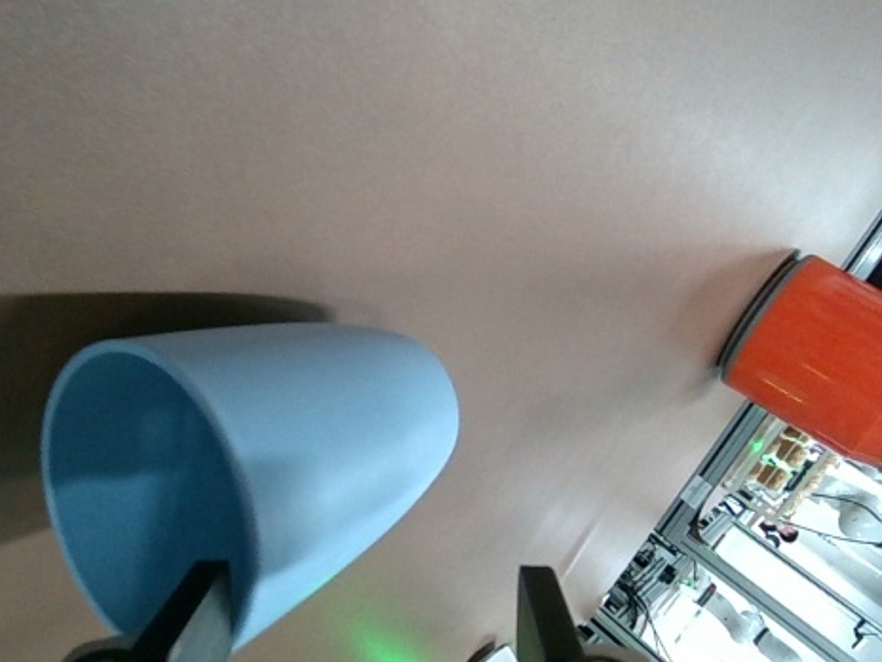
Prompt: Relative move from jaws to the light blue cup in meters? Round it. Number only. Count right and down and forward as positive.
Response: (-0.02, -0.04, -0.01)

